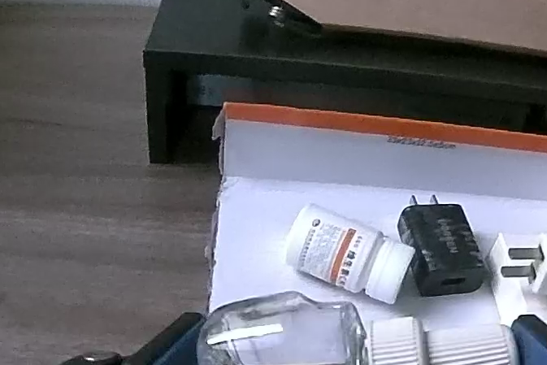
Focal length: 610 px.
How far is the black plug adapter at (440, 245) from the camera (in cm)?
31.8
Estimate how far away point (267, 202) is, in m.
0.328
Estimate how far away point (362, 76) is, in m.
0.313
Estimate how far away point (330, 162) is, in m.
0.337
